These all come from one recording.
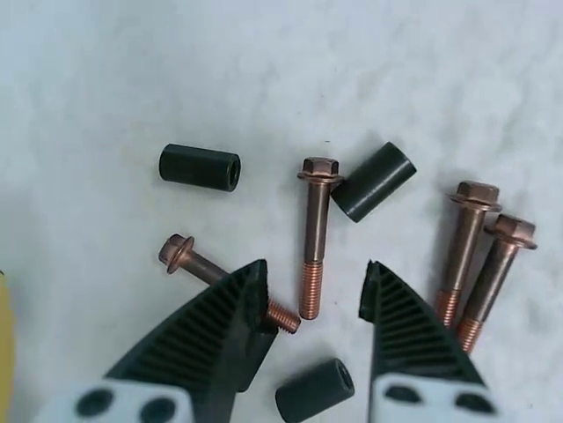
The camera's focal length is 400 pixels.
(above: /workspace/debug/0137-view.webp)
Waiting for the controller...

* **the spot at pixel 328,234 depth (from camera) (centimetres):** 18.6
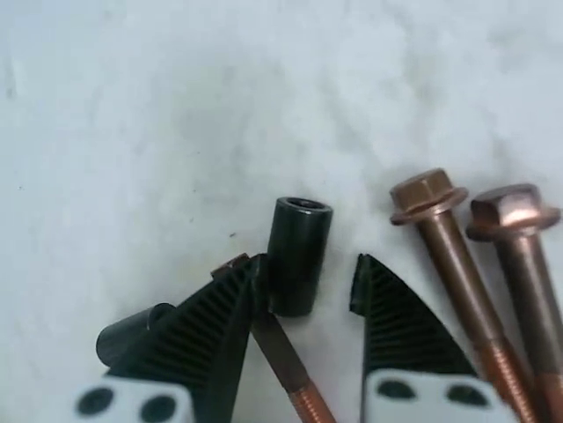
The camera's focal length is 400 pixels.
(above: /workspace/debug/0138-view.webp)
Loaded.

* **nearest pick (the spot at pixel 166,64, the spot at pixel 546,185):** spot at pixel 546,185
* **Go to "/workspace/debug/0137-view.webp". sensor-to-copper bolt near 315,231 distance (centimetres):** 17.4
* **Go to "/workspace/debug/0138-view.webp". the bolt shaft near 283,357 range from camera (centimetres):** 13.5
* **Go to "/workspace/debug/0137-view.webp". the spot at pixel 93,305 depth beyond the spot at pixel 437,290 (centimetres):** 3.9
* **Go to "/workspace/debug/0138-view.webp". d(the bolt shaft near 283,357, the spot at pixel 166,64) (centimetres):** 11.2
